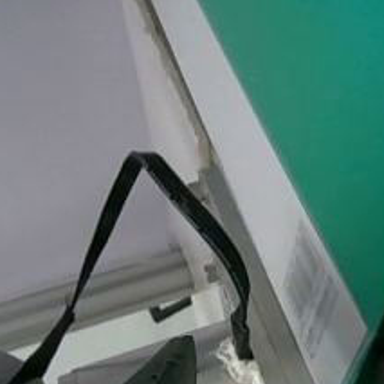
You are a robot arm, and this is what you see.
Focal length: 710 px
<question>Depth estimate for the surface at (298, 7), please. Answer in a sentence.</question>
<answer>The range from the camera to the surface at (298, 7) is 132 mm.</answer>
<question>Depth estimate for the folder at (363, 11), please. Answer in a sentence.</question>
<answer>The range from the camera to the folder at (363, 11) is 105 mm.</answer>
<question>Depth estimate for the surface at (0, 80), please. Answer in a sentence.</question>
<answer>The range from the camera to the surface at (0, 80) is 496 mm.</answer>
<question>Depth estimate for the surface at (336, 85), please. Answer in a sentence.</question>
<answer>The range from the camera to the surface at (336, 85) is 122 mm.</answer>
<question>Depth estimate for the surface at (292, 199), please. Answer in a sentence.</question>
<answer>The range from the camera to the surface at (292, 199) is 160 mm.</answer>
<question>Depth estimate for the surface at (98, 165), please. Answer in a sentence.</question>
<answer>The range from the camera to the surface at (98, 165) is 568 mm.</answer>
